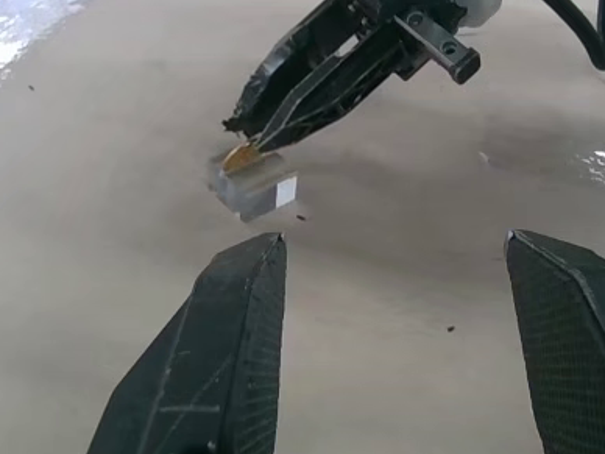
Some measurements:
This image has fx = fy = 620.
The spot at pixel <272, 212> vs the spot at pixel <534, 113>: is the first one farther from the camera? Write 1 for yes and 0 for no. 0
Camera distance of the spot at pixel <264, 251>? 3.5 in
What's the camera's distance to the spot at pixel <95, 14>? 15.0 in
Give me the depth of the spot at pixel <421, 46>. 9.1 in
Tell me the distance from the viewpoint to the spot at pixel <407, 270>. 10.0 in
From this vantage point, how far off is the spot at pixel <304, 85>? 9.6 in
